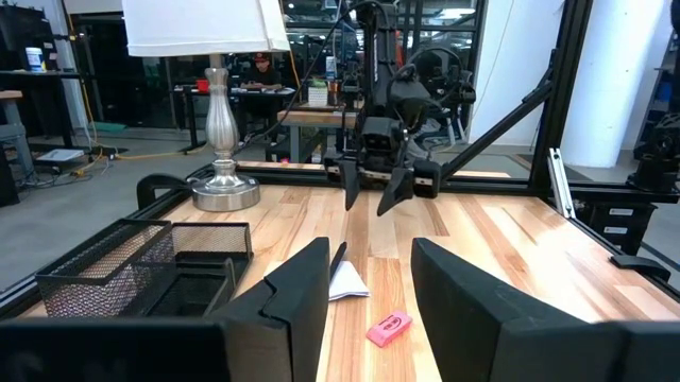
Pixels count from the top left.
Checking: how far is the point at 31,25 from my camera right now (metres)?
3.683 metres.
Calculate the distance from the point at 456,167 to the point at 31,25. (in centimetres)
495.4 centimetres.
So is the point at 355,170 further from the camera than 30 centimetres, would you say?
Yep.
